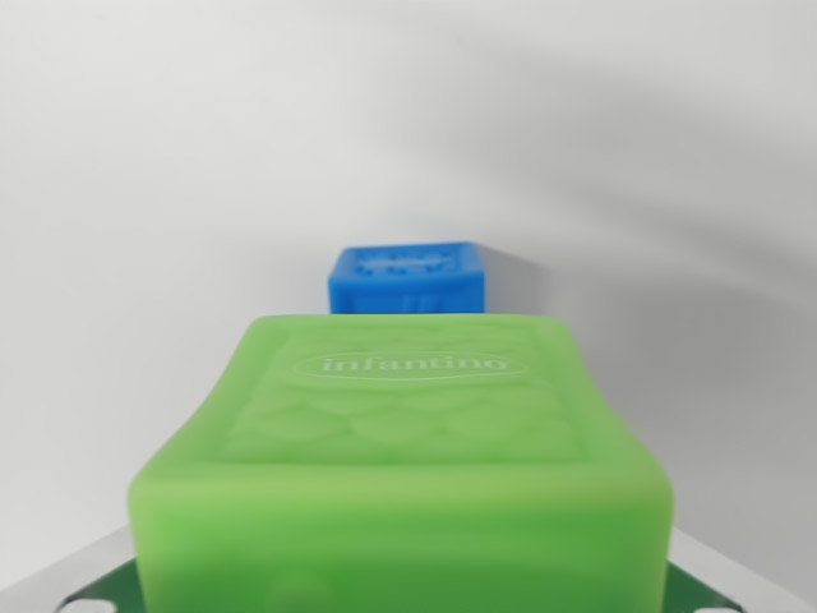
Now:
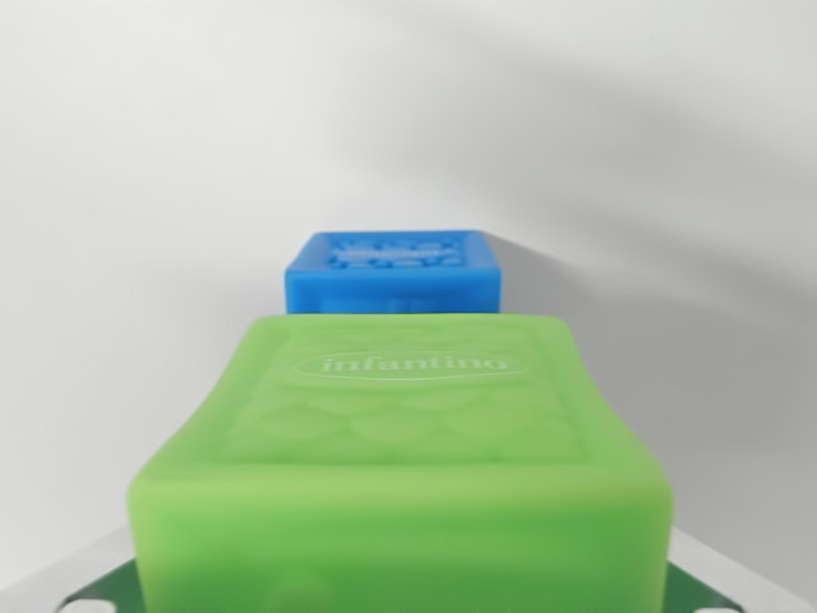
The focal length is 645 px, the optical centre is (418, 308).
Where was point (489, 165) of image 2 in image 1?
[477, 191]
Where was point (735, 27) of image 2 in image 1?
[663, 81]
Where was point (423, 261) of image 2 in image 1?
[427, 267]
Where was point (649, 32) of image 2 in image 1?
[596, 87]
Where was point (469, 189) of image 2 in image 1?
[462, 210]
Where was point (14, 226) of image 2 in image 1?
[111, 248]
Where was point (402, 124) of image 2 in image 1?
[409, 162]
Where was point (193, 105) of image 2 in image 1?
[249, 152]
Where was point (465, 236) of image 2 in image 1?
[459, 247]
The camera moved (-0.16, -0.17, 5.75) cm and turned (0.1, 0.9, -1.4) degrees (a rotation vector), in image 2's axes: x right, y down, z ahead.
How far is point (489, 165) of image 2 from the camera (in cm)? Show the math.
Match in image 1: (477, 191)
Lens distortion: small
With the camera's turn undone = (477, 191) rotated by (-0.1, -0.9, 1.4) degrees = (470, 194)
Disparity in y = 194 − 165 = 29 px
Pixels from centre = 194 − 308 = -114 px
Depth = (focal length × move down − pixels from centre × move ahead) / disparity = (645 × (-0.17) − (-114) × 5.75) / 29 = (-109.65 − (-655.5)) / 29 = 545.85 / 29 = 18.8 cm
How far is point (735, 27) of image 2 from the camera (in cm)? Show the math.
Match in image 1: (663, 81)
Lens distortion: small
With the camera's turn undone = (663, 81) rotated by (-0.1, -0.9, 1.4) degrees = (657, 89)
Disparity in x = 657 − 735 = -78 px
Pixels from centre = 657 − 418 = 239 px
Depth = (focal length × move right − pixels from centre × move ahead) / disparity = (645 × (-0.16) − 239 × 5.75) / (-78) = (-103.2 − 1374.25) / (-78) = -1477.45 / (-78) = 18.9 cm
